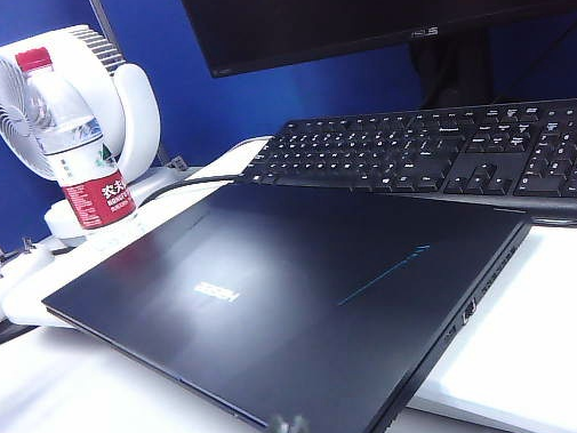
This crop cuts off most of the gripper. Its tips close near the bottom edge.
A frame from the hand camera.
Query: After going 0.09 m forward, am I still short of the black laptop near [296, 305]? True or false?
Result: true
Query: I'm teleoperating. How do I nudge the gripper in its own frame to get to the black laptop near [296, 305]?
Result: left 0.023 m, down 0.155 m, forward 0.214 m
